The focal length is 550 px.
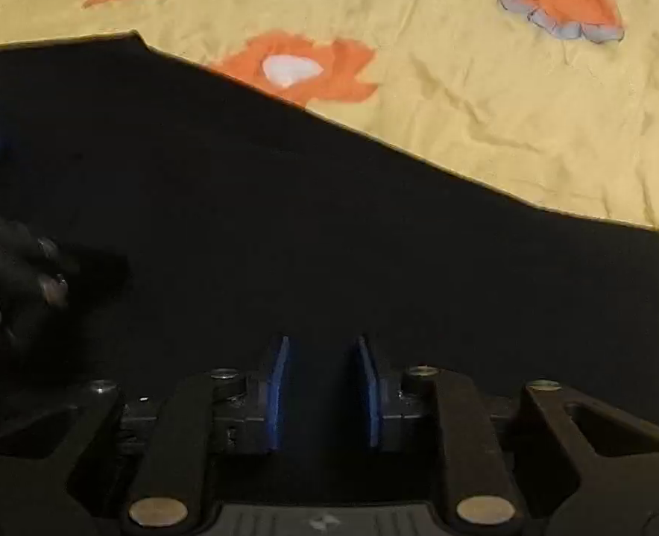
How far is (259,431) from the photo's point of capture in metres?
0.095

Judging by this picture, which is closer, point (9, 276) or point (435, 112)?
point (9, 276)

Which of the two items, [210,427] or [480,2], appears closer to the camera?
[210,427]

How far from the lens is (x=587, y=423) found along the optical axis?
0.083 meters

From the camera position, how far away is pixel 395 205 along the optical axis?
7.93 inches

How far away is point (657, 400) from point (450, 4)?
0.305 m

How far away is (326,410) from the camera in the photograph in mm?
137

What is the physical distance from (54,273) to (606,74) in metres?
0.311

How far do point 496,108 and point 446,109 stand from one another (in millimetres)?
27

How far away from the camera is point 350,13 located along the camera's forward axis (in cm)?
33.6

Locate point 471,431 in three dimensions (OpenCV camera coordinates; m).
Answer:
(0.021, 0.024, 0.078)

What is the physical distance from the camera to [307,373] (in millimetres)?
143

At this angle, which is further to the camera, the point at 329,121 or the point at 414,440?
the point at 329,121

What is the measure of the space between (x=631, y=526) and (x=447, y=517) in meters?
0.022

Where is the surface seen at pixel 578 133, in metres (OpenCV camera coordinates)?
(0.123, -0.065, 0.250)

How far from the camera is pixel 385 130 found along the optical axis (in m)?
0.243

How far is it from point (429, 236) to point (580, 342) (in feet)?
0.209

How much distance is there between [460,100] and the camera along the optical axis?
26.3cm

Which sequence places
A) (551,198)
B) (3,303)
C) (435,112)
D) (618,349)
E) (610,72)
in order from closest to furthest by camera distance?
(3,303), (618,349), (551,198), (435,112), (610,72)

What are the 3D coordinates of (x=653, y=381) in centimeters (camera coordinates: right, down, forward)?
(10.4, 3.8, 15.6)

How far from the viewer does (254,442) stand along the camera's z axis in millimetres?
96

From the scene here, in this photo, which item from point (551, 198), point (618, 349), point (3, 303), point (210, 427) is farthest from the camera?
point (551, 198)

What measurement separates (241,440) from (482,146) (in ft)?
0.614
